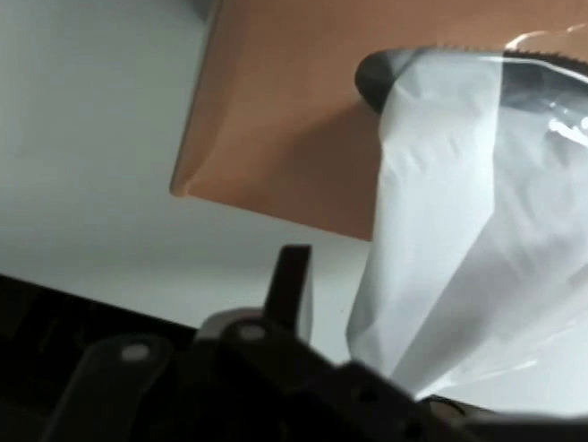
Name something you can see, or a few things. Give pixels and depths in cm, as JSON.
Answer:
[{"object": "tissue", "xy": [464, 204], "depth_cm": 16.0}]

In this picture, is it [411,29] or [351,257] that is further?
[351,257]

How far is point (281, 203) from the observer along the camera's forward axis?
0.20 meters

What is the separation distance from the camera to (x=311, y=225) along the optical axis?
207 millimetres

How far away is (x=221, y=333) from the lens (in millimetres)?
117

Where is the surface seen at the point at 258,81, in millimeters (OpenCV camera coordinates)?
(-9, -37, 176)

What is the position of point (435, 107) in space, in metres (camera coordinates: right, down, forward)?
(0.037, -0.029, 0.166)

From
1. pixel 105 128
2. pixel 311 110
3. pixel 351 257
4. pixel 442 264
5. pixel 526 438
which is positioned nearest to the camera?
pixel 526 438

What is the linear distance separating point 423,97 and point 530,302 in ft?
0.21

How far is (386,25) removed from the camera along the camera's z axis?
0.543ft

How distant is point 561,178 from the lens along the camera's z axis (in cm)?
17.5

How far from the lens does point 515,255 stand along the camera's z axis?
17.0cm

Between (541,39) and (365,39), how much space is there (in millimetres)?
47

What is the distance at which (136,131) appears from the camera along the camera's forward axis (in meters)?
0.33

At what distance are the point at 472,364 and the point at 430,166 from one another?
60 mm

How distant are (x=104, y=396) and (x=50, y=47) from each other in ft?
0.80

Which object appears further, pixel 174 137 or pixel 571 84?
pixel 174 137

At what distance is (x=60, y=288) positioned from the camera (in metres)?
0.40
